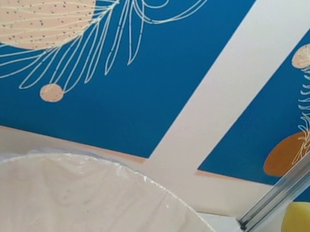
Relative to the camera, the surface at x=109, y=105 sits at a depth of fifty centimetres.
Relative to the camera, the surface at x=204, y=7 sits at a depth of forty-four centimetres.
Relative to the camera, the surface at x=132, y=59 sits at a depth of forty-six centimetres.
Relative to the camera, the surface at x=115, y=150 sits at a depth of fifty-seven centimetres.
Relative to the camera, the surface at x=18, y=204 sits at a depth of twenty-four centimetres.
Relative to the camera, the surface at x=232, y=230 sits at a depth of seventy-seven centimetres.
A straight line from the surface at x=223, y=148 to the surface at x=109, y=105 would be twenty-eight centimetres long.
